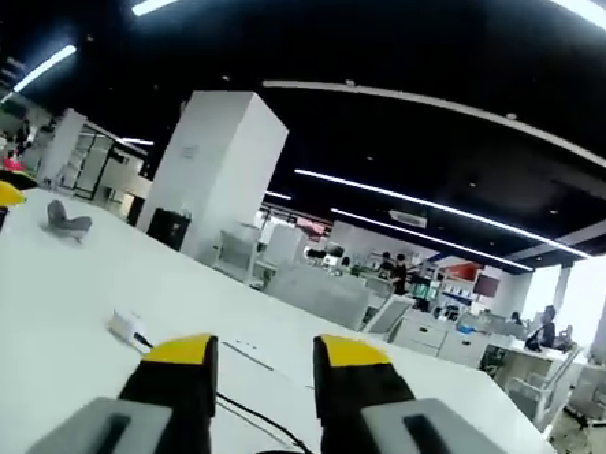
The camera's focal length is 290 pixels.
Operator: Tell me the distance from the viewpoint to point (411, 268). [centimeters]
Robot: 500.5 cm.
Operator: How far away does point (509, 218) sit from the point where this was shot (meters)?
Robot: 4.243 m.
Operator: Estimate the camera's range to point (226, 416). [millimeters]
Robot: 281 mm.
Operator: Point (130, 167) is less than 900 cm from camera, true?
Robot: Yes.
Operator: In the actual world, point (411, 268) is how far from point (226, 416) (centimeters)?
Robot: 518.8 cm.
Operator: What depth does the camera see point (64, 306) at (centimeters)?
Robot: 32.3 cm.
